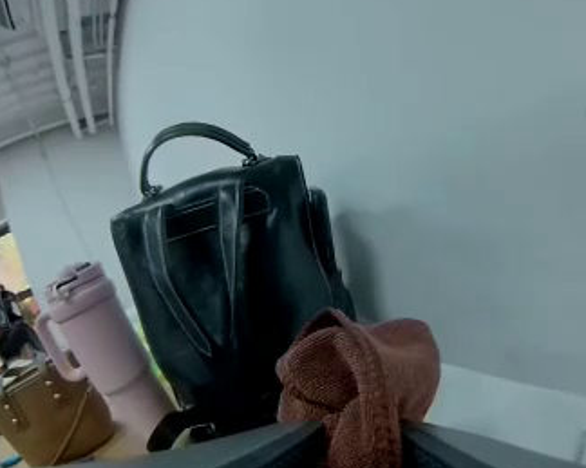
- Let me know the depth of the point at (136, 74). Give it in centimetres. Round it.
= 159
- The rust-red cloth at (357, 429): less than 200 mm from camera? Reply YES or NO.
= YES
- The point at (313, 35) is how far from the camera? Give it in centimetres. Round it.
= 34
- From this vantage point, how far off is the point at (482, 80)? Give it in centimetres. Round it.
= 19
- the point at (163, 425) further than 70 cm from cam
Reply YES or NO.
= NO
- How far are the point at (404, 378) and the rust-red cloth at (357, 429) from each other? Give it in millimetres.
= 28
